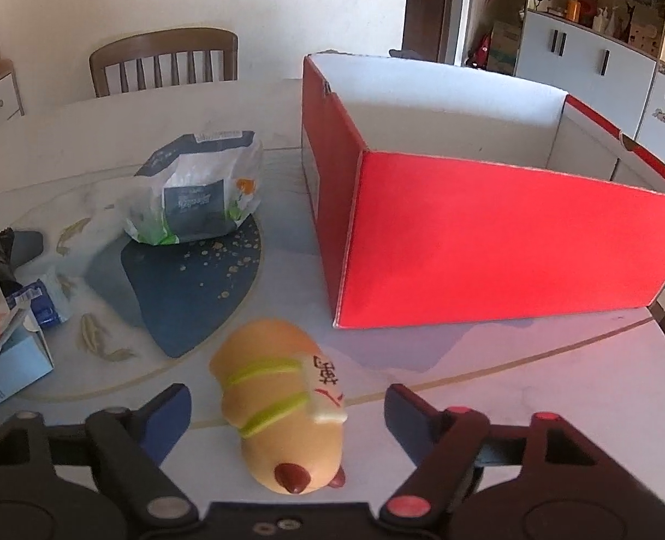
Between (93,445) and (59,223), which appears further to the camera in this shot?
(59,223)

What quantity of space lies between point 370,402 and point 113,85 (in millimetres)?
1292

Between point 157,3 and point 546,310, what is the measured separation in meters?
1.352

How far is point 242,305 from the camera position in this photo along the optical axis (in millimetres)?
269

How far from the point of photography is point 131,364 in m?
0.232

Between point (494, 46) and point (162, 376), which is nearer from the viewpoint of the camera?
point (162, 376)

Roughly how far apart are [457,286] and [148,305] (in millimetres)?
210

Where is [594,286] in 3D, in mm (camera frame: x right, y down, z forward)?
(188, 8, 248)

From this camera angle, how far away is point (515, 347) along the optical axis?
0.802 feet

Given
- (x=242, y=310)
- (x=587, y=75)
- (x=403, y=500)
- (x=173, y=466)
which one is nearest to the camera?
(x=403, y=500)

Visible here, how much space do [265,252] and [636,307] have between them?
12.40 inches

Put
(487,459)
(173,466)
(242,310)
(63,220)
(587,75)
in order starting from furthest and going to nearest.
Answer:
1. (587,75)
2. (63,220)
3. (242,310)
4. (173,466)
5. (487,459)

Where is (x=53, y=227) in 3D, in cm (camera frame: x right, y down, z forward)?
(-29.3, -5.2, 35.8)

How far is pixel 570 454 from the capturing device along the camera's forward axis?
0.235 feet

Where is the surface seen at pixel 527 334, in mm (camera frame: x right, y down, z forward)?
(134, 41, 253)

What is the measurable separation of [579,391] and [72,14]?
1403mm

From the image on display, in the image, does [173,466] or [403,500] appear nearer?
[403,500]

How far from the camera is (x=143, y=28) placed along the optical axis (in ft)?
3.375

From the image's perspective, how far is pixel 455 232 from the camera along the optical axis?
0.676 ft

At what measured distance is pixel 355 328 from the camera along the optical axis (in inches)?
10.08

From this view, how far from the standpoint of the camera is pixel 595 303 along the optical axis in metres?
0.261

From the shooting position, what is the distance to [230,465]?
7.36 inches

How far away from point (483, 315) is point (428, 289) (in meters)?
0.052
